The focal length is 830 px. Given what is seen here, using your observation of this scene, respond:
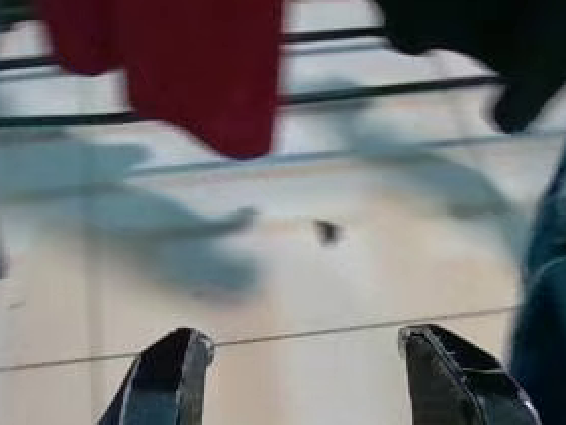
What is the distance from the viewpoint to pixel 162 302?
0.984 metres

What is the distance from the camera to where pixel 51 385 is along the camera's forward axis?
0.917 metres

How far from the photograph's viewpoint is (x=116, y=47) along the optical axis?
86.4 cm

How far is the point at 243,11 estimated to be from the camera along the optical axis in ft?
2.467

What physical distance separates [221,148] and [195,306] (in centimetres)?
20.9

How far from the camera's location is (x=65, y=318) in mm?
966

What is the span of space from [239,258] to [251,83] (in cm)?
28.3

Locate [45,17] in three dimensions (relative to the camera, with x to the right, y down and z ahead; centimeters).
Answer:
(-24.7, -20.2, 86.5)

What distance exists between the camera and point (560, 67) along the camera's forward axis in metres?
0.890

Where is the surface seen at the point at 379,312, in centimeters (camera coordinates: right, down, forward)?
(11.4, 12.0, 98.5)

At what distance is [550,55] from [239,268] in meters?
0.428

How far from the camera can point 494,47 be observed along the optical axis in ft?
3.095

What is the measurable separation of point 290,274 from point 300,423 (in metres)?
0.194

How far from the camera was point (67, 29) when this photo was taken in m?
0.867

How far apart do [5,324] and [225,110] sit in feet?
1.232

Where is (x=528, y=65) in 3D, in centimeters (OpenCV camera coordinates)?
(26.3, -15.6, 90.3)

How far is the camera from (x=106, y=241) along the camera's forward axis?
1.036 m
